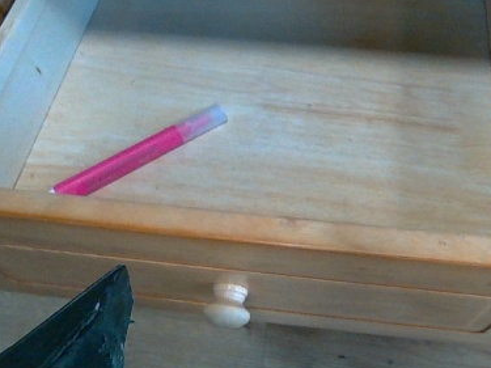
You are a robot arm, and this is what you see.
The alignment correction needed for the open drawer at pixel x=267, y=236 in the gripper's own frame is 2 cm to the left and 6 cm down.
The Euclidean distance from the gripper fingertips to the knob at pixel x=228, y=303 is 18 cm.
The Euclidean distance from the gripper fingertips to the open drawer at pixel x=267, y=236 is 12 cm.
